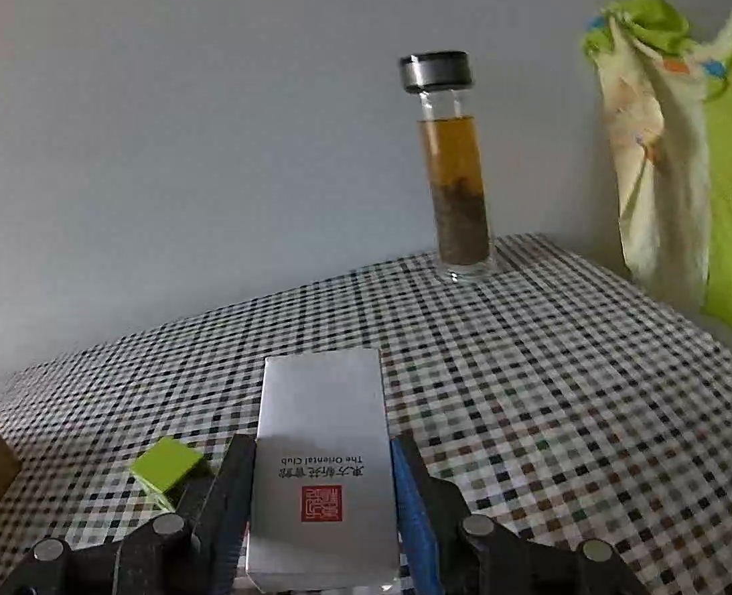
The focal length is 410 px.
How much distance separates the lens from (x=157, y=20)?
0.32 meters

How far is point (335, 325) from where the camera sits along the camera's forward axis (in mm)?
360

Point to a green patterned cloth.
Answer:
[717,160]

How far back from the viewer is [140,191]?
390mm

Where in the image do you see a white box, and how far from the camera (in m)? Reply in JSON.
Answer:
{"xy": [323, 475], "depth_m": 0.105}

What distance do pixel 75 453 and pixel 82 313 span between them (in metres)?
0.24

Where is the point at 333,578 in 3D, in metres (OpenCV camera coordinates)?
(-0.007, 0.071, 0.087)

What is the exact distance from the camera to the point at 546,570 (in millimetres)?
63

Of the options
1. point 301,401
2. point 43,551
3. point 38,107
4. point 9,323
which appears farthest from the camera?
point 9,323

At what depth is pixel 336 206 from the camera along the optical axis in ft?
1.44

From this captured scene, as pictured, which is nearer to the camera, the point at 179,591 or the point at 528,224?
the point at 179,591

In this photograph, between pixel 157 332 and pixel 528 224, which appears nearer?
pixel 157 332

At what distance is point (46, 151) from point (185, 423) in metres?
0.36

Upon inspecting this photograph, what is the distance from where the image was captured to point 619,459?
0.17 meters

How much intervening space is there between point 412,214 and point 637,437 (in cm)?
33.8

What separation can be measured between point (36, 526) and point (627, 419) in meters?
0.38

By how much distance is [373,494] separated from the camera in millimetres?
101

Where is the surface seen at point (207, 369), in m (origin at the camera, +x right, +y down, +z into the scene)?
(-0.134, 0.060, 0.328)

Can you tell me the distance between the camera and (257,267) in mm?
448
